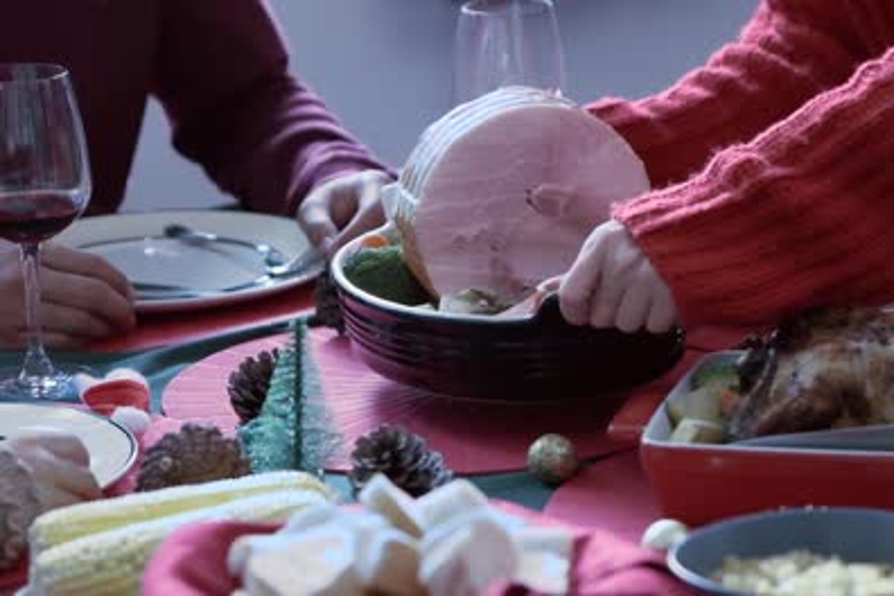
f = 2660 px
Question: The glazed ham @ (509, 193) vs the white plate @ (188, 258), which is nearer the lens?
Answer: the glazed ham

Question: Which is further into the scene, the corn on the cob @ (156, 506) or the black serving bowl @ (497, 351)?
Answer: the black serving bowl

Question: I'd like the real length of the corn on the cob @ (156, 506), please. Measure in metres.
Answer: approx. 0.173 metres

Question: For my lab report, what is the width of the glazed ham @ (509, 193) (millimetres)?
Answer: approx. 179 millimetres

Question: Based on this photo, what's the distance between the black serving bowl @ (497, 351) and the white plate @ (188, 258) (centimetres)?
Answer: approx. 59.5 centimetres

